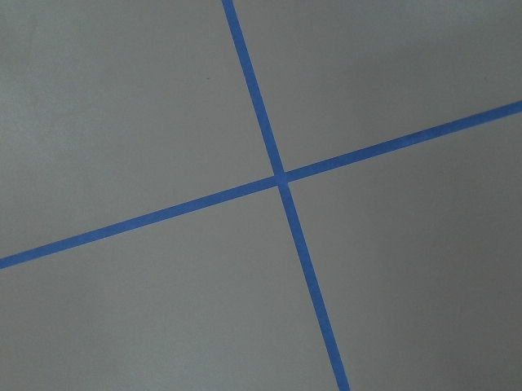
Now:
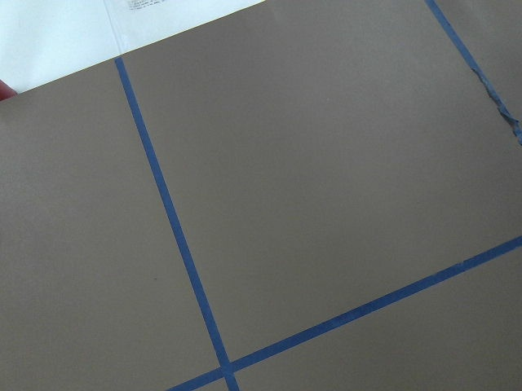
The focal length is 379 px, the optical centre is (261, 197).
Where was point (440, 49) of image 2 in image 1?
out of view
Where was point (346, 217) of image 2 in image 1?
[436, 24]
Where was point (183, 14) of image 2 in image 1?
out of view
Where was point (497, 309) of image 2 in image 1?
out of view
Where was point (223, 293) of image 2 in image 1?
[283, 100]
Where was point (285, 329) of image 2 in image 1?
[348, 143]
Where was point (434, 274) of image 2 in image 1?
out of view
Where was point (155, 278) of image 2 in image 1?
[207, 77]
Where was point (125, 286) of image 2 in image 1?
[173, 84]
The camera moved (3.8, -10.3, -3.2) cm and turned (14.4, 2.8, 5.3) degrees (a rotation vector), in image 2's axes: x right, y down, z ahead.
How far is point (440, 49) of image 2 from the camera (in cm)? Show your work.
Match in image 1: out of view, so can't triangulate
Estimated depth ~ 46.9 cm
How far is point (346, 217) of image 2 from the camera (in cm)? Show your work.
Match in image 1: (436, 24)
Lens distortion: small
Without the rotation = (436, 24) rotated by (-14.4, -2.8, -5.3) degrees = (390, 119)
Disparity in y = 119 - 217 = -98 px
Pixels from centre = 119 - 197 = -78 px
Depth = (focal length * move down - pixels from centre * move ahead) / disparity = (379 * (-10.3) - (-78) * (-3.2)) / (-98) = (-3903.7 - 249.6) / (-98) = -4153.3 / (-98) = 42.4 cm
